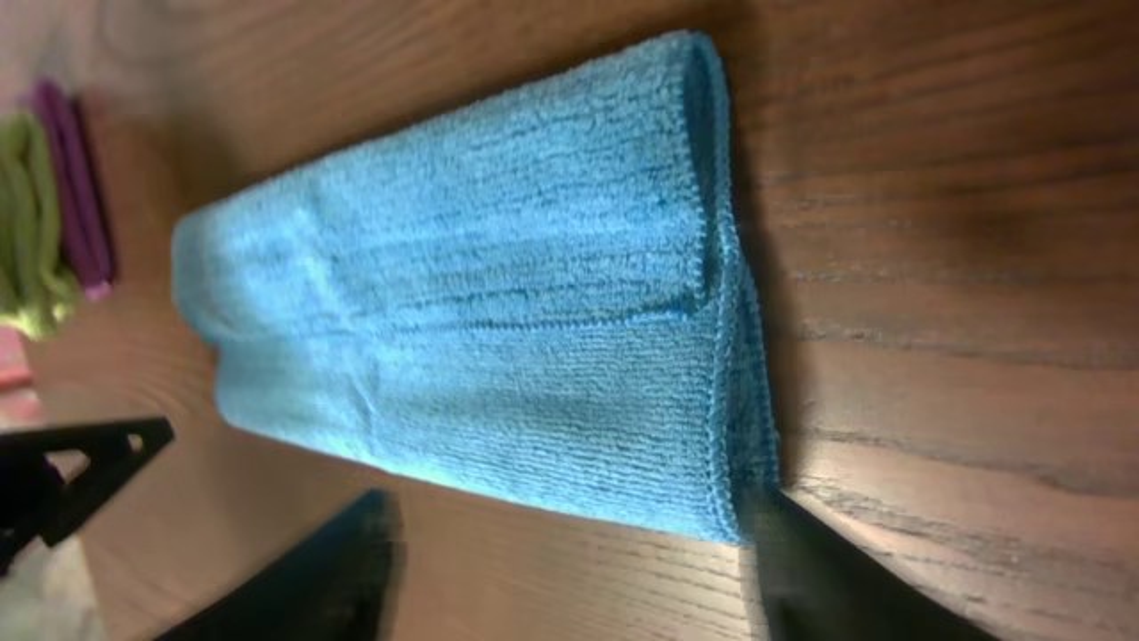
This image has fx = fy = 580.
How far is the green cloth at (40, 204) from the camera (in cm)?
40.5
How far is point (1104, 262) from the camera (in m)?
0.105
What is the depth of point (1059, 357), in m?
0.111
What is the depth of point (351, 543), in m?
0.074
